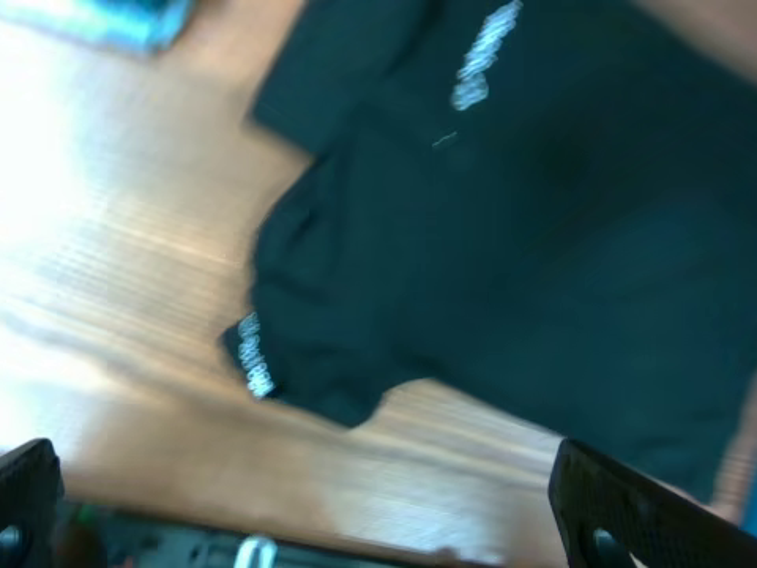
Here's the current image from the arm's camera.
1. In a left-to-right mirrored copy of this picture, which half holds the part of the dark cloth at x=527, y=246: right or left?
left
2. If this photo were printed as a transparency, would the dark cloth at x=527, y=246 appear on the left or right when viewed face-down?
left
